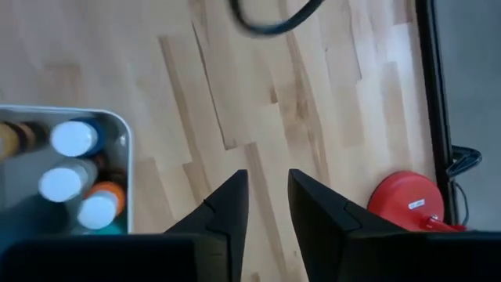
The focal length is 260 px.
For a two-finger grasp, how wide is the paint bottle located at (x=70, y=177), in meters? 0.029 m
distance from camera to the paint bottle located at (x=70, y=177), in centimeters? 19.6 cm
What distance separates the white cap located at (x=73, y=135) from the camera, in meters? 0.195 m
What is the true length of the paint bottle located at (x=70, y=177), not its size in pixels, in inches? 1.9 in
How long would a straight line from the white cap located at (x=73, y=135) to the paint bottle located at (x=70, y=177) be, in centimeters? 3.2 cm
